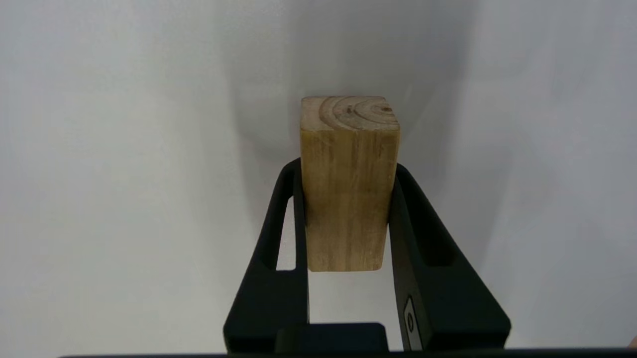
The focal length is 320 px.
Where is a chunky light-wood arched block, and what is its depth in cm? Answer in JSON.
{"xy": [349, 184], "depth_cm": 10.1}
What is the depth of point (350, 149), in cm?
9.4
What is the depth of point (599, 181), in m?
0.139
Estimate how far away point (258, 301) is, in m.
0.069
